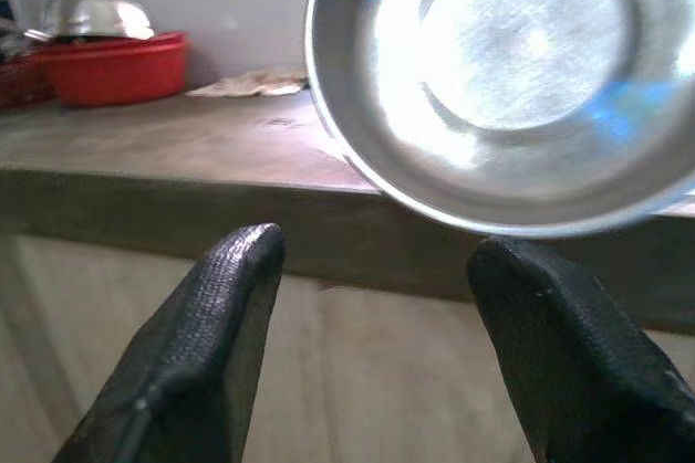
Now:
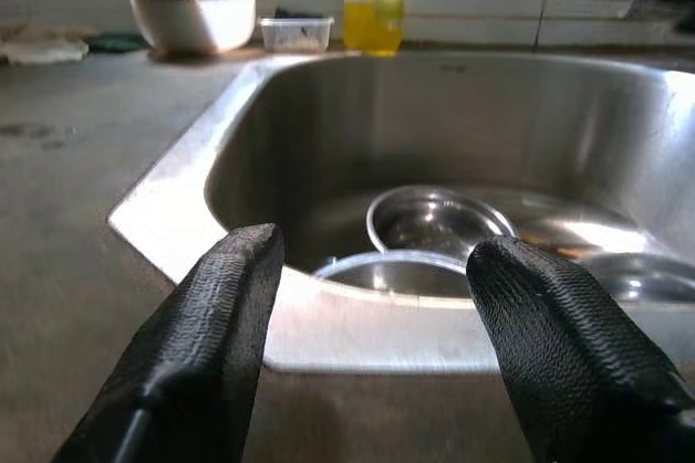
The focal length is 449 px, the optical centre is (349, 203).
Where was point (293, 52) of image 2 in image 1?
hidden
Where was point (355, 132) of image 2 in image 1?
hidden
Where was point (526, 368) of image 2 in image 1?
on the gripper
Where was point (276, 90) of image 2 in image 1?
hidden
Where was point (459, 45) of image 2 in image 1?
hidden
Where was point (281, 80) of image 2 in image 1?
hidden
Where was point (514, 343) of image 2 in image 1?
on the gripper
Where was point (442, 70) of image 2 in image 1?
hidden
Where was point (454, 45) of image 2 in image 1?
hidden
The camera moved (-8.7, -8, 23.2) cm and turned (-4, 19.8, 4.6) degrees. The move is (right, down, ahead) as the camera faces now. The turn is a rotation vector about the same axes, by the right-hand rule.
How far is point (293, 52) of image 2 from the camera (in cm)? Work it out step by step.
Match in image 1: hidden, so can't triangulate
Depth ≈ 50.4 cm
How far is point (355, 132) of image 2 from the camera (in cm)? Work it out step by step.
Match in image 1: hidden, so can't triangulate
Depth ≈ 53.4 cm
